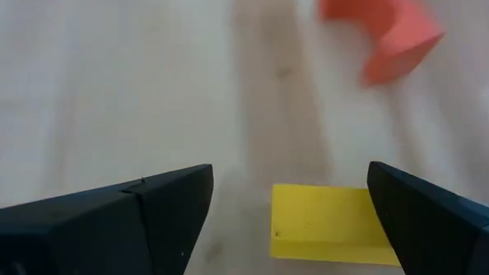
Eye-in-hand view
What tool-frame translation puts the tip on the orange arch block at (379, 24)?
A) 4.4 centimeters left, 5.9 centimeters up, 4.0 centimeters forward
B) 4.4 centimeters right, 5.9 centimeters up, 4.0 centimeters forward
C) 4.4 centimeters right, 5.9 centimeters down, 4.0 centimeters forward
D) 4.4 centimeters left, 5.9 centimeters down, 4.0 centimeters forward
B
